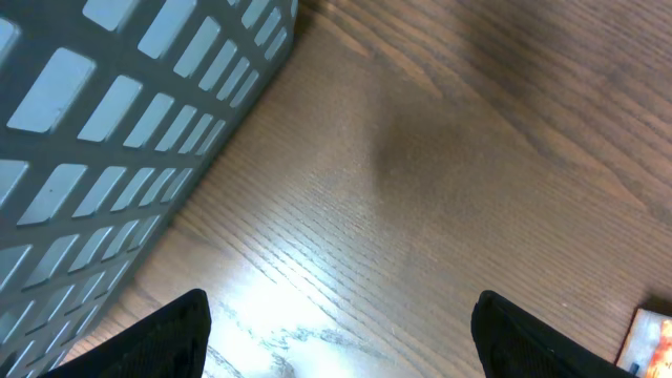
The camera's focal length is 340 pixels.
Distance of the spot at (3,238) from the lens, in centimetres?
Estimated at 11.1 cm.
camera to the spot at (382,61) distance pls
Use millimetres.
Close to 255 mm.
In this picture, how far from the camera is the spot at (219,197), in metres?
Somewhere near 0.264 m.
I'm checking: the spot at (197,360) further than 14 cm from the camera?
No
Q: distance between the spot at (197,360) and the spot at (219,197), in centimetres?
~18.3 cm
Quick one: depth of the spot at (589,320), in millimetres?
The camera is 236 mm from the spot at (589,320).
